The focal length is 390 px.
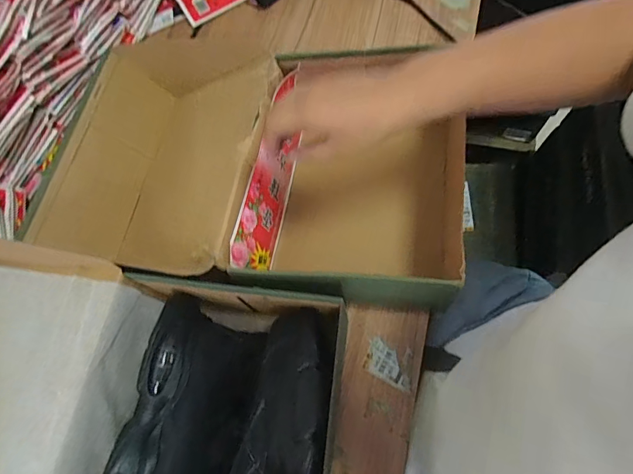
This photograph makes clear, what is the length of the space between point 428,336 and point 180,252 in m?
0.332

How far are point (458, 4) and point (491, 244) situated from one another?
507 mm

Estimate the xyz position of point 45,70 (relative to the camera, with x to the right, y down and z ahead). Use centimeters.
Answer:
(-40.2, -24.7, 58.2)

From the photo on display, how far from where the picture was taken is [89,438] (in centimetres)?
40.0

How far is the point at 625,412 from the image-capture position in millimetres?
182

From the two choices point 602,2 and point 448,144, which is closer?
point 602,2

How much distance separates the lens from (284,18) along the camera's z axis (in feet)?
2.421

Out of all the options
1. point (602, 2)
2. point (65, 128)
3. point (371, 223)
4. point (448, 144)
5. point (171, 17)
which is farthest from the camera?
point (171, 17)

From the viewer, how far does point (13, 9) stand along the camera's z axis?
1.708ft

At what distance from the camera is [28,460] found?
1.212ft

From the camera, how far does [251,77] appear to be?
533mm

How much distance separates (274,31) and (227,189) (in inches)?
16.57

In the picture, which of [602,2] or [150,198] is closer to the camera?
[602,2]

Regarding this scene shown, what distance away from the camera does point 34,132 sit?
1.906 ft

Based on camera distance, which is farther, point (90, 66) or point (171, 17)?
point (171, 17)

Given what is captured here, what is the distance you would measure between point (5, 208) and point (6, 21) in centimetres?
24.5

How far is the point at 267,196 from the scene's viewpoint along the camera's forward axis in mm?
508

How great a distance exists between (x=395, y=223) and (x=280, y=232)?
0.165m

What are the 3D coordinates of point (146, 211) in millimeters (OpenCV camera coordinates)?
(-250, -38, 576)

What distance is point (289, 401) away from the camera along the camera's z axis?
1.241 ft

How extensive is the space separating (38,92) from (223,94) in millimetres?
273

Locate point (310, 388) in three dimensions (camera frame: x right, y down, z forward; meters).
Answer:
(-0.005, 0.145, 0.372)

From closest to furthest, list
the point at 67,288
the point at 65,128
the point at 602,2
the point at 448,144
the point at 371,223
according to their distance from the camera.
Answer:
the point at 602,2
the point at 67,288
the point at 448,144
the point at 371,223
the point at 65,128
